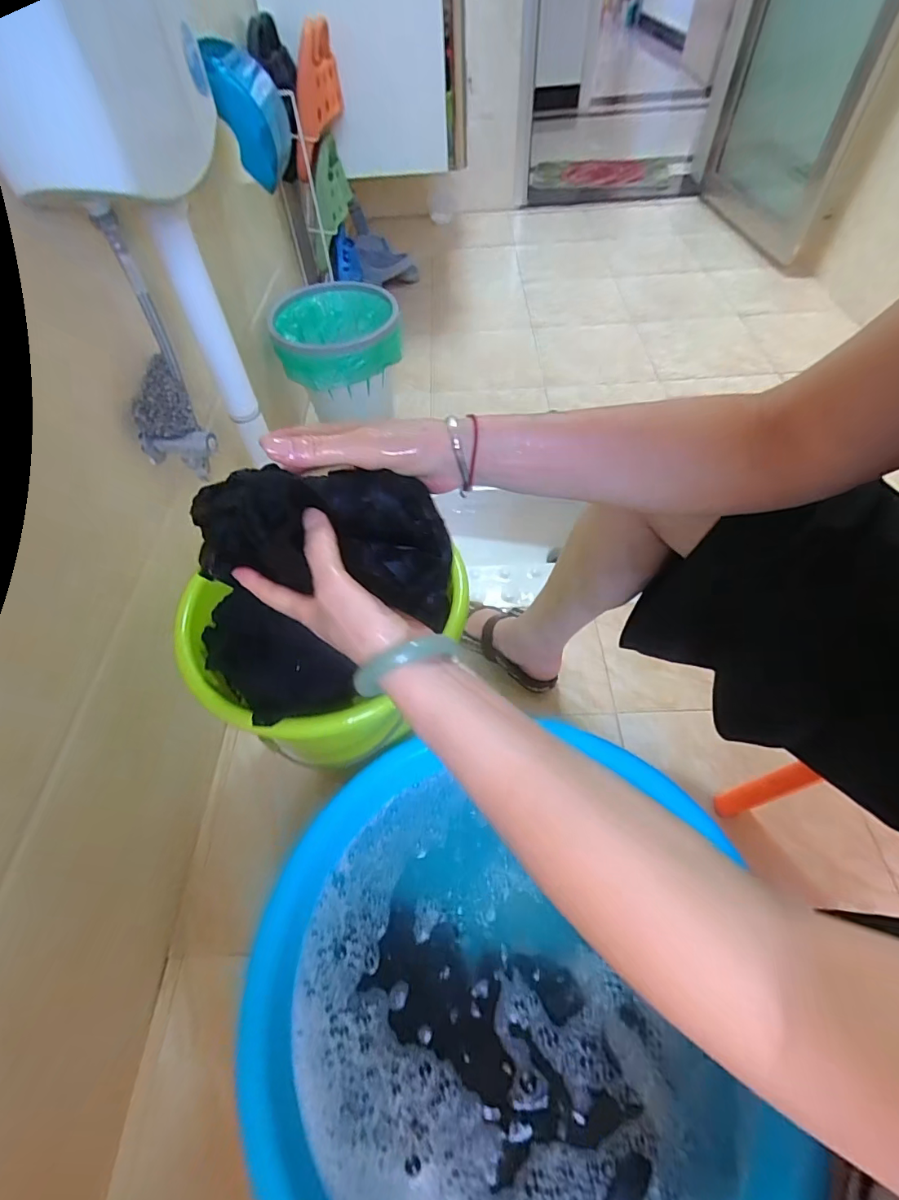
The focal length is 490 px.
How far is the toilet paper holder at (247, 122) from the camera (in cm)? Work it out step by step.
Endpoints: (199, 38), (273, 192)
Physical span: about 25.2 cm
Span in the image = sqrt((273 - 199)^2 + (192 - 38)^2) = 171 px
Distance = focal length * physical span / span in the image = 490 * 25.2 / 171 = 72.2 cm
